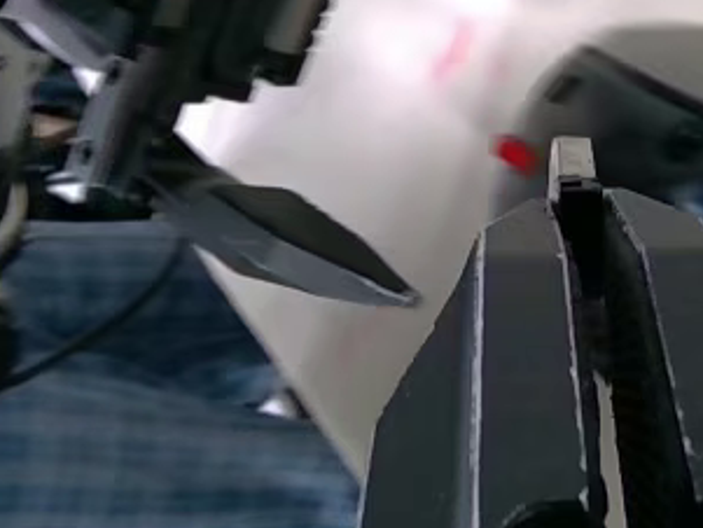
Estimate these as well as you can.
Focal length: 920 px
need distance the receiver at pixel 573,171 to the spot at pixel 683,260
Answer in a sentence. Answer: Between the receiver at pixel 573,171 and the spot at pixel 683,260, the distance is 28 mm.
